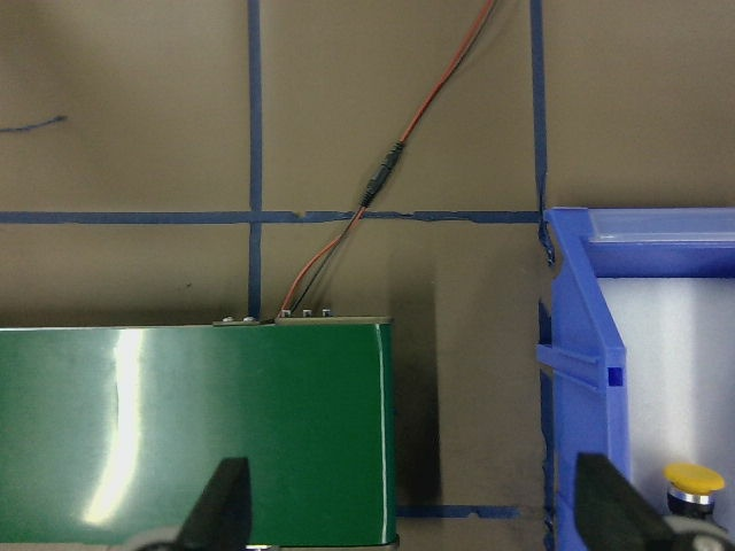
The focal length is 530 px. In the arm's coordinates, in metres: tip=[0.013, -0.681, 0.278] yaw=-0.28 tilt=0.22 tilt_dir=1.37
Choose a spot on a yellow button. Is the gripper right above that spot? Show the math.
Yellow button: pixel (693, 479)
Where the gripper would land: (395, 392)
Offset right in the image ≈ 0.208 m
Offset up in the image ≈ -0.068 m
Image right, in the arm's axes = (cos(yaw), sin(yaw)) = (cos(-0.28), sin(-0.28)) = (0.961, -0.276)
Image up, in the arm's axes = (-sin(yaw), cos(yaw)) = (0.276, 0.961)
Move = offset right × image right + offset up × image up = 0.208 × (0.961, -0.276) + (-0.068) × (0.276, 0.961) = (0.181, -0.123) m
Goal = tip + move = (0.013, -0.681) + (0.181, -0.123) = (0.194, -0.804) m
Length of the move = √(0.181² + (-0.123)²) = 0.219 m
Lined up (within 0.02 m)? 0.219 ≥ 0.02, so no
